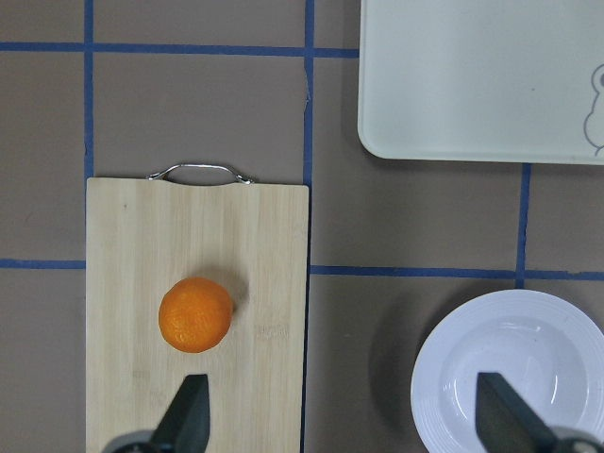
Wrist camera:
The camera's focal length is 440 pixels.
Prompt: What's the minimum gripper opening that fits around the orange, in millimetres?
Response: Roughly 69 mm.

